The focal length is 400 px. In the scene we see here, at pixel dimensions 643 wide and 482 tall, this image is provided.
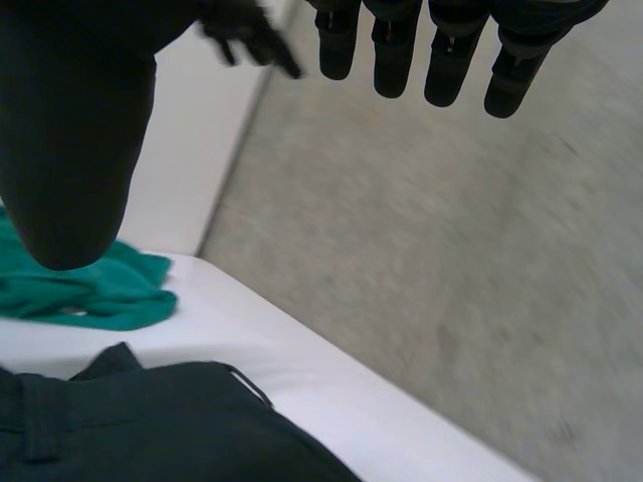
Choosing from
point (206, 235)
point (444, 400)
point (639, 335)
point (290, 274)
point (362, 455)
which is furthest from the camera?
point (206, 235)

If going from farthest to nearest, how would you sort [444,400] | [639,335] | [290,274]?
[290,274], [444,400], [639,335]

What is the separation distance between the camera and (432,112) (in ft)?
2.18

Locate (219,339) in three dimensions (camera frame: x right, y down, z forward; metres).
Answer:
(-0.133, 0.139, 0.536)

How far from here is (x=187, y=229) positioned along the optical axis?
2.936 feet

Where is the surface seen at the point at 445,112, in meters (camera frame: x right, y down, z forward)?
(0.211, -0.207, 0.652)

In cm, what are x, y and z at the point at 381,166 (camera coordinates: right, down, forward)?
(11.3, -12.8, 70.9)

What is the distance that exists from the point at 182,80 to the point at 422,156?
1.578 feet

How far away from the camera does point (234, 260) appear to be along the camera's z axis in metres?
0.89

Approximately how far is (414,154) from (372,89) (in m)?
0.16

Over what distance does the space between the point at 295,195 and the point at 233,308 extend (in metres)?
0.27

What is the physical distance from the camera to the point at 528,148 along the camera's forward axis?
0.57 metres

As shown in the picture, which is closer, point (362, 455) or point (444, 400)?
point (362, 455)

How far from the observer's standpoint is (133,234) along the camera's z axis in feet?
2.61

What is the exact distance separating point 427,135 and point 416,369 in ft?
1.26

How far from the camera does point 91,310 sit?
446mm

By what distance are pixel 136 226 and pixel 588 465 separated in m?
0.82

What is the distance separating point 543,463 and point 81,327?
0.59m

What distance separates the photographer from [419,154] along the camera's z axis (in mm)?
670

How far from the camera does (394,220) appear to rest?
0.68m

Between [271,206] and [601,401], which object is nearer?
[601,401]

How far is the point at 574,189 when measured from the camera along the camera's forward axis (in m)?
0.53

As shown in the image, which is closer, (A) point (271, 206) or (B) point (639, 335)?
(B) point (639, 335)
